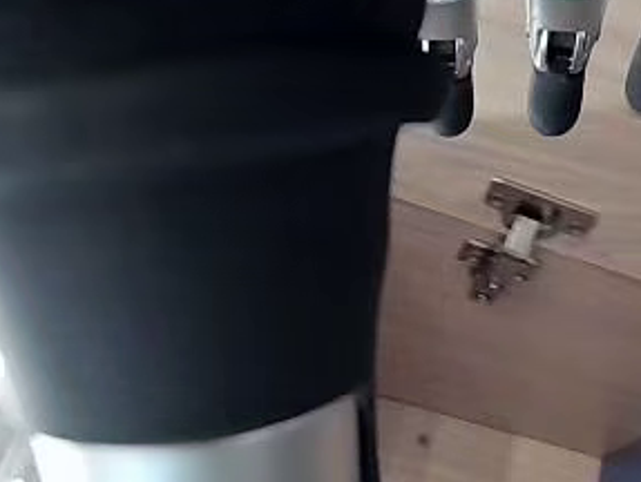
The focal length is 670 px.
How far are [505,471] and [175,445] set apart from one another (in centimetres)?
64.9

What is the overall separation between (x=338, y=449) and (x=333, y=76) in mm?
33

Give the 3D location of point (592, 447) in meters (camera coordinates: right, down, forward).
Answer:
(0.266, 0.204, 0.613)

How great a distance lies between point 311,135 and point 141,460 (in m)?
0.030

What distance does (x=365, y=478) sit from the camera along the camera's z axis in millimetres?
67

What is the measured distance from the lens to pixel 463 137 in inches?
14.07

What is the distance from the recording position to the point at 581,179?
0.351 meters

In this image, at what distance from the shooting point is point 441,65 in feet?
0.212

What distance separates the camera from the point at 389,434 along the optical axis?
25.45 inches

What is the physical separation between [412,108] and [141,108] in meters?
0.023

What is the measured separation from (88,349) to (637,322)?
43.0 centimetres

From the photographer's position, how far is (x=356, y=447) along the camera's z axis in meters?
0.063

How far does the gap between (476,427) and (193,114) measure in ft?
2.156

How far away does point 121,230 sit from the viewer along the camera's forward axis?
0.051 meters

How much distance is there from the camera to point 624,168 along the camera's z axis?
0.338 metres

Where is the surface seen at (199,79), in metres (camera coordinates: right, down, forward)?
(-0.008, -0.011, 0.049)

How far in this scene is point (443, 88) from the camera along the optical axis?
65 millimetres

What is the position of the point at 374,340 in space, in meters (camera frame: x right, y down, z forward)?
(0.005, 0.010, 0.065)
